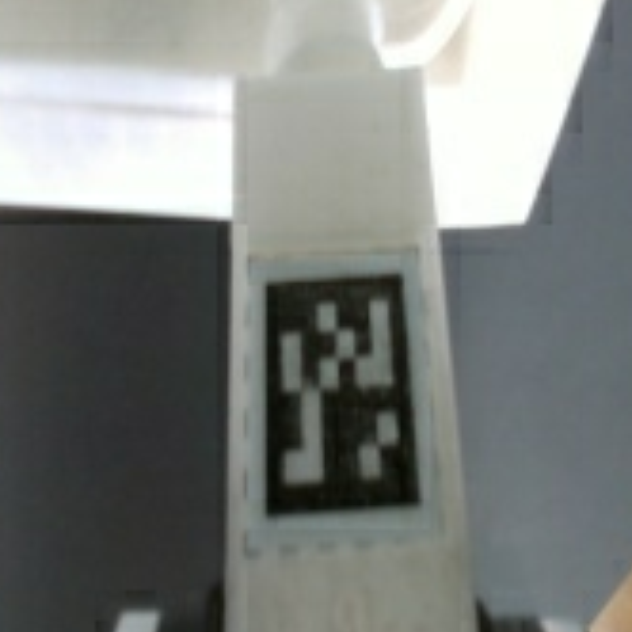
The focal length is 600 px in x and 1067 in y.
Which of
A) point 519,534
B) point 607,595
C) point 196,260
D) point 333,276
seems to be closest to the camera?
point 333,276

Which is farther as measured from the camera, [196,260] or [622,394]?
[622,394]

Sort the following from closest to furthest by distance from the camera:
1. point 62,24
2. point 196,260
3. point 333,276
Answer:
point 333,276, point 62,24, point 196,260

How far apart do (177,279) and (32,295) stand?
0.054 m

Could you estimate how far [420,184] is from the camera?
88 millimetres

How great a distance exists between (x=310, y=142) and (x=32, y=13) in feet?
0.291

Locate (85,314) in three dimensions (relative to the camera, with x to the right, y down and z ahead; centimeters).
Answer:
(-8.8, 0.0, 23.0)

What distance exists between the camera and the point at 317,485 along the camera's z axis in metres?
0.077

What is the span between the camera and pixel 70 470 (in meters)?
0.284

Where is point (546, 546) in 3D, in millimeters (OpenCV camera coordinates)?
(131, 74, 343)

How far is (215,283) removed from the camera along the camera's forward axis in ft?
0.737

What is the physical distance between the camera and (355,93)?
9.2cm

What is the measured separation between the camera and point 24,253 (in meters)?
0.214

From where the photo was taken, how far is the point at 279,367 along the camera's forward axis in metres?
0.081

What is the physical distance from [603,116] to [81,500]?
24.9 centimetres

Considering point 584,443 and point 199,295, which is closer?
point 199,295

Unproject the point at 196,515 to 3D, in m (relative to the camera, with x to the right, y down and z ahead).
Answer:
(-0.062, 0.059, 0.311)

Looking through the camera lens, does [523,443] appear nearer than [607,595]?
Yes

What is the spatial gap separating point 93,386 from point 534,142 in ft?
0.603

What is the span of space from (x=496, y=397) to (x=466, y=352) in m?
0.028

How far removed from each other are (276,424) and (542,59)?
0.321 feet

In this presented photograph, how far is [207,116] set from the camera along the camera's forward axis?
0.147m

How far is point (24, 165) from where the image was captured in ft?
0.497
